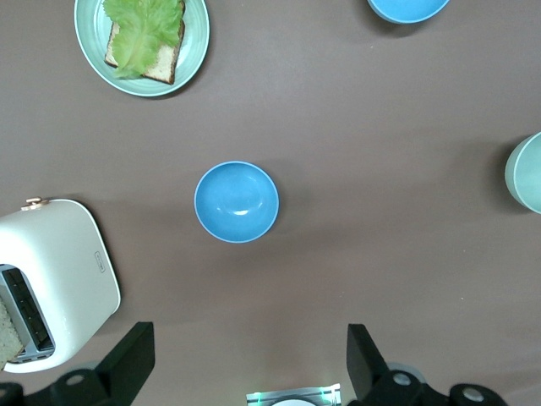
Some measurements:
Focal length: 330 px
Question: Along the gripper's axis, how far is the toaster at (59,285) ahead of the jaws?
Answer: 0.287m.

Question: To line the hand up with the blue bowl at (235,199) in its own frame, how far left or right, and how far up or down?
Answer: Left 0.055m; up 0.040m.

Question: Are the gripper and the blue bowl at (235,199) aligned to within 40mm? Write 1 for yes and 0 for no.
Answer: 0

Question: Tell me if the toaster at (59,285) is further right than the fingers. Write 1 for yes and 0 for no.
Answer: 0

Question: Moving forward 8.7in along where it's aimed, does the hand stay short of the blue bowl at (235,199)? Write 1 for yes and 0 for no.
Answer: 1

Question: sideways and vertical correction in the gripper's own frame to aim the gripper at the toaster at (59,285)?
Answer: Left 0.291m; down 0.074m.

